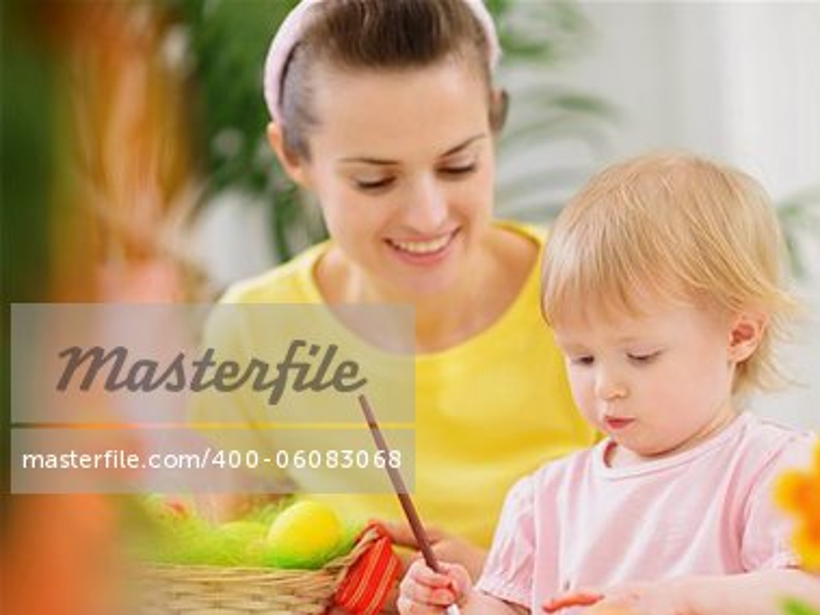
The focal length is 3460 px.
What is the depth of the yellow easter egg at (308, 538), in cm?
199.2
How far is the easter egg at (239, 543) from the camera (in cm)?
199.1
